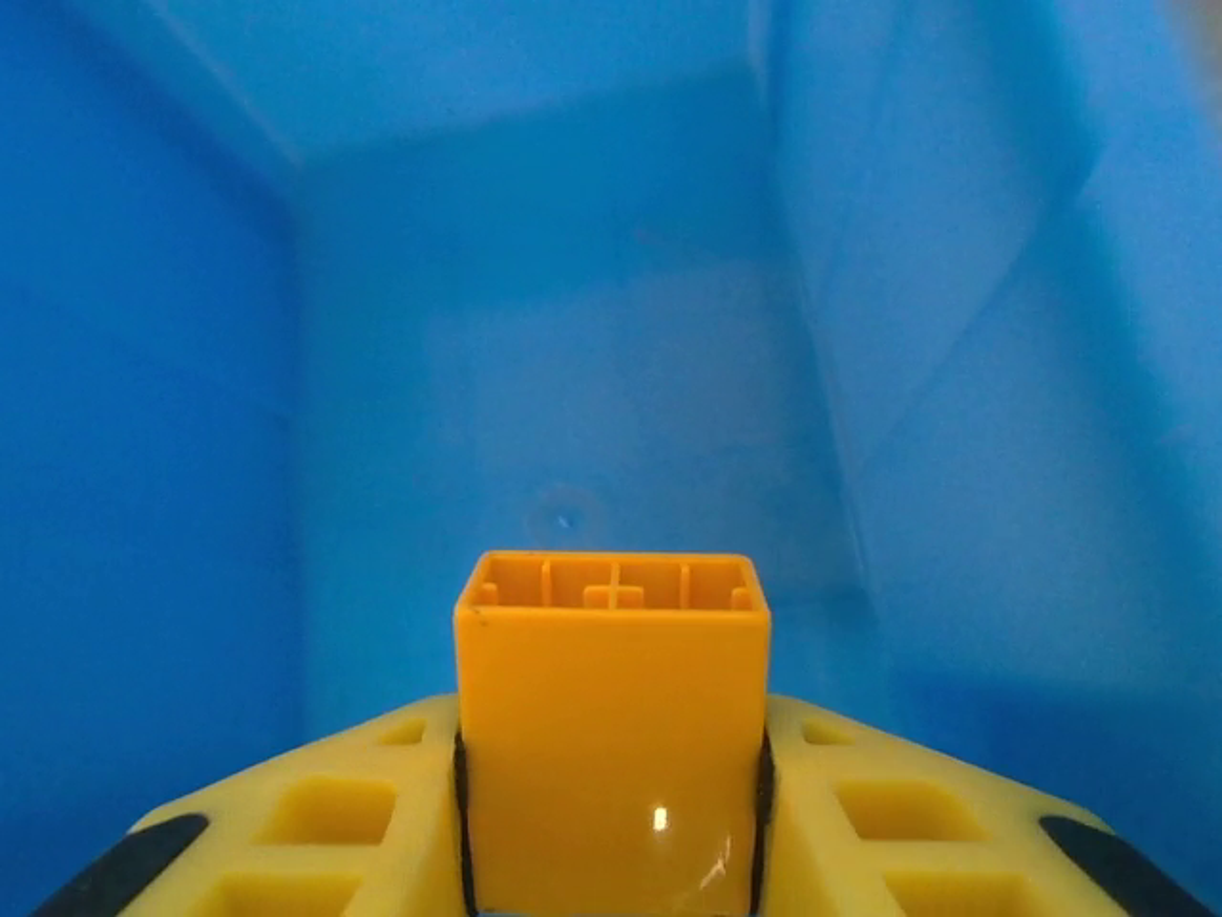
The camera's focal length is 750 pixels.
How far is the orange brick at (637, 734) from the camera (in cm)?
7.9
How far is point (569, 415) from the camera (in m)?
0.175
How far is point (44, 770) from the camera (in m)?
0.103
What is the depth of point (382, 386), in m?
0.185
